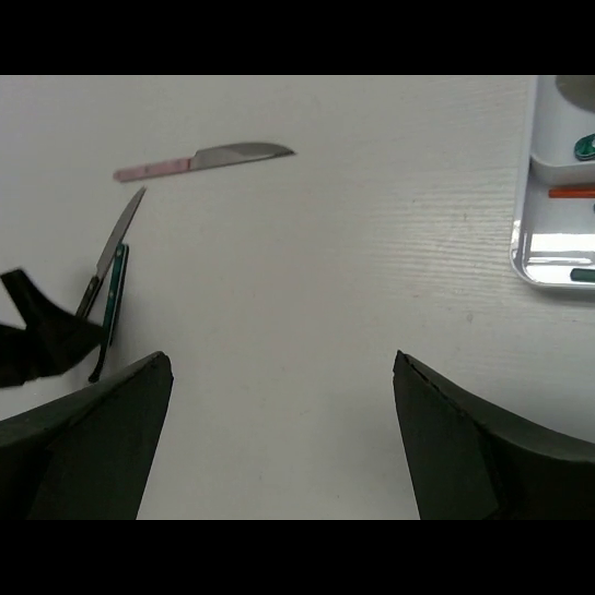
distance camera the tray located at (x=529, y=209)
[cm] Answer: 26.5 cm.
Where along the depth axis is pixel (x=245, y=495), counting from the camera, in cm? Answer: 37.1 cm.
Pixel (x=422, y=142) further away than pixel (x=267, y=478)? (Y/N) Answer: N.
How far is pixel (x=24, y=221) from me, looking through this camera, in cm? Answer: 59.3 cm.
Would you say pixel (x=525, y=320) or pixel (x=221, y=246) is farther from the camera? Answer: Pixel (x=221, y=246).
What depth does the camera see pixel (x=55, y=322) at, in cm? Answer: 39.5 cm.
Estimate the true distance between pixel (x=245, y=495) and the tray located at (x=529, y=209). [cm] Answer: 31.7 cm.
